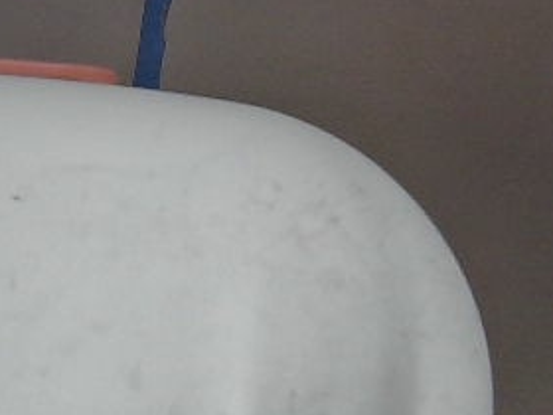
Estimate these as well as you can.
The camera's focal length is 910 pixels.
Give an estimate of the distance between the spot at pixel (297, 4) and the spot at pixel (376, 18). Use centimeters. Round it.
approximately 3cm
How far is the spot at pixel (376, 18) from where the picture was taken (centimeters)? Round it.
approximately 35cm
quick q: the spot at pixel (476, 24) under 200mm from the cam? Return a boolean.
false
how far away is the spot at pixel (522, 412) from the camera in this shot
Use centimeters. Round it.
approximately 34cm
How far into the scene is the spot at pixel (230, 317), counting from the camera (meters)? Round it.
approximately 0.16m
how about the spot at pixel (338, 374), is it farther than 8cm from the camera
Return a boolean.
true
